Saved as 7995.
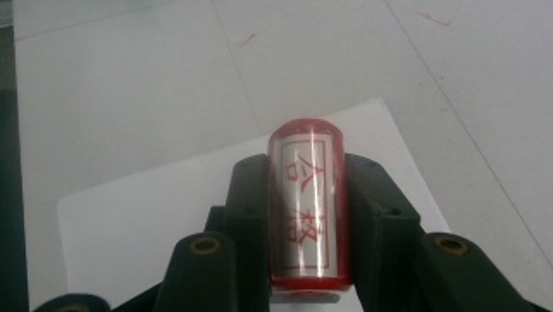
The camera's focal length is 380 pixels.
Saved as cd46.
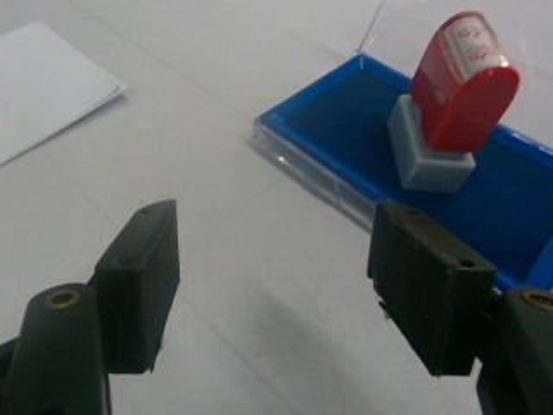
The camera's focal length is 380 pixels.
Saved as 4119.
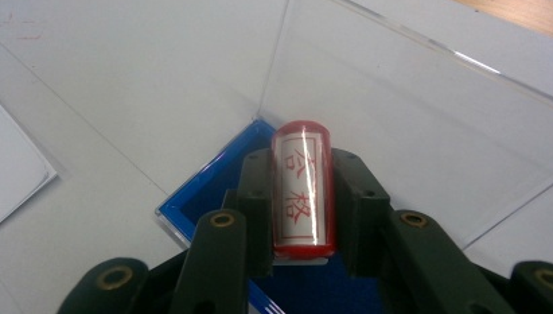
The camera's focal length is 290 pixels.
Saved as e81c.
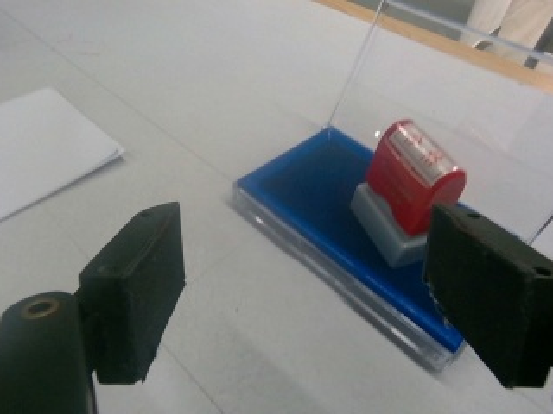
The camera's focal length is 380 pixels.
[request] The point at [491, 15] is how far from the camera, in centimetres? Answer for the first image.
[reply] About 20.7 cm
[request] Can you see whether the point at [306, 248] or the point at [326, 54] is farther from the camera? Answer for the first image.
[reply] The point at [326, 54]
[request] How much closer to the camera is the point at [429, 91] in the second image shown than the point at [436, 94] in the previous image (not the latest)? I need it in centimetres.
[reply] 6.3 cm
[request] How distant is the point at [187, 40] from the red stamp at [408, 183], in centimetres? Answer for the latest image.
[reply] About 29.0 cm
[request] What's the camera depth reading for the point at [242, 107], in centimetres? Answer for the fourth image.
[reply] About 28.9 cm
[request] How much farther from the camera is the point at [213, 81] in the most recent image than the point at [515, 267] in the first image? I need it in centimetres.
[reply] 16.3 cm
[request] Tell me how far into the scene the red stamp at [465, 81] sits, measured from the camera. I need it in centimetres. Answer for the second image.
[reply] About 13.5 cm
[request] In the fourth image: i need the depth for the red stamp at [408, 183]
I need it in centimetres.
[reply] About 15.9 cm
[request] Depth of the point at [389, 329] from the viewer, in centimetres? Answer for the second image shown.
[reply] About 14.2 cm
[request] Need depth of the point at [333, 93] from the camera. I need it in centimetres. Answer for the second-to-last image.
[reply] About 22.0 cm
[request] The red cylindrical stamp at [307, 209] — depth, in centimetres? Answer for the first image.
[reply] About 9.0 cm
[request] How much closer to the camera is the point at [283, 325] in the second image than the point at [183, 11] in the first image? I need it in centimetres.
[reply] 7.0 cm
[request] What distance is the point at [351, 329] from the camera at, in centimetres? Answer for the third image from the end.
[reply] About 14.0 cm
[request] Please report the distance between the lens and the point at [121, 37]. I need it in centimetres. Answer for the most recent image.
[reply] About 35.5 cm
